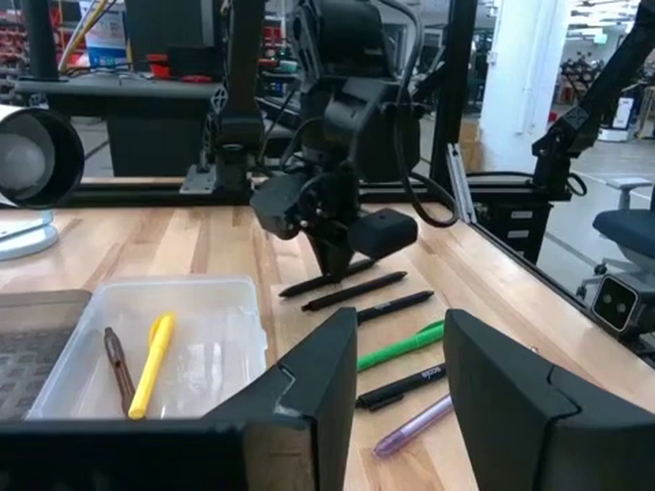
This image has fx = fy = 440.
Prompt: How far must the jaws travel forward to reach the level of the green pen @ column 429, row 334? No need to be exact.
Response: 269 mm

Prompt: How far must the jaws travel forward to reach the level of the purple pen @ column 431, row 415? No need to be exact.
Response: 165 mm

Prompt: How far must the jaws travel forward to reach the level of the black pen @ column 399, row 304? No need to be exact.
Response: 325 mm

Prompt: How far must the jaws travel forward to reach the level of the yellow pen @ column 164, row 322? No need to be exact.
Response: 241 mm

Prompt: Work out how much the end effector should move sideways and vertically to point at the purple pen @ column 431, row 415. No need to be exact.
Response: right by 41 mm, down by 169 mm

